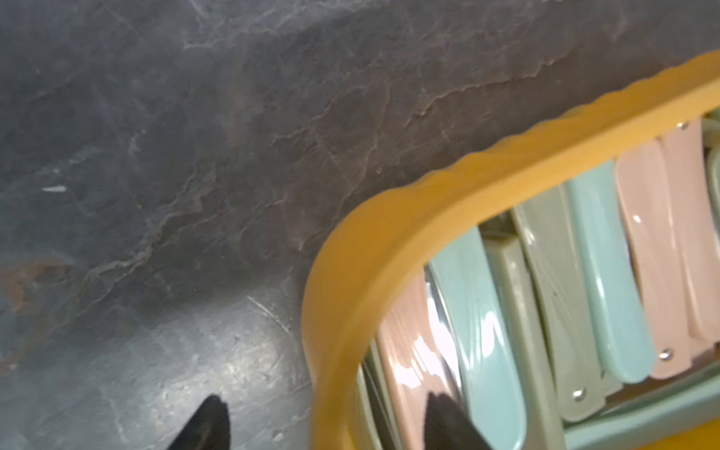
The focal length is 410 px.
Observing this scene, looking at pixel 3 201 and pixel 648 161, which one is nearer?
pixel 3 201

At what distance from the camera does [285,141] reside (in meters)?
0.126

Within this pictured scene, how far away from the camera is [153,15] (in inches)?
4.21

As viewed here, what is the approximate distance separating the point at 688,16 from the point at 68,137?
0.241 metres

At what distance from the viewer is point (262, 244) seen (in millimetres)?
129

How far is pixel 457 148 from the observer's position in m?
0.150

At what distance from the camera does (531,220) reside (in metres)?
0.137

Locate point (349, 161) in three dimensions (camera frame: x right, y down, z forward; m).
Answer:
(-0.004, -0.020, 0.135)

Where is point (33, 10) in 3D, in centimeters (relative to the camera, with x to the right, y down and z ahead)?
(-8.8, -5.4, 9.7)

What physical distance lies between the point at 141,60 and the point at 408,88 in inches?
3.35

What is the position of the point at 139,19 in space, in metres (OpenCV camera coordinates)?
(-0.063, -0.055, 0.106)

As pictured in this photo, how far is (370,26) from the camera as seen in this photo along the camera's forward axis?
130mm

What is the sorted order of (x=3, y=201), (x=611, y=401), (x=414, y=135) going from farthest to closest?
(x=611, y=401), (x=414, y=135), (x=3, y=201)

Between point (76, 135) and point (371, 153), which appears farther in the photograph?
point (371, 153)

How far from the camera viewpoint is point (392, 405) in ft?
0.403

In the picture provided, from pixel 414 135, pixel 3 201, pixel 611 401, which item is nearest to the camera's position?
pixel 3 201

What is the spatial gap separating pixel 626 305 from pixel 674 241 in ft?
0.102

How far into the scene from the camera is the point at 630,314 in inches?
6.34

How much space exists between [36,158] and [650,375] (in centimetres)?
22.5

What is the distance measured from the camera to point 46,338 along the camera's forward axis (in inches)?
4.45

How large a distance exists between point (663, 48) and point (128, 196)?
0.707 feet

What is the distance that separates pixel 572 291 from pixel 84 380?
0.160m
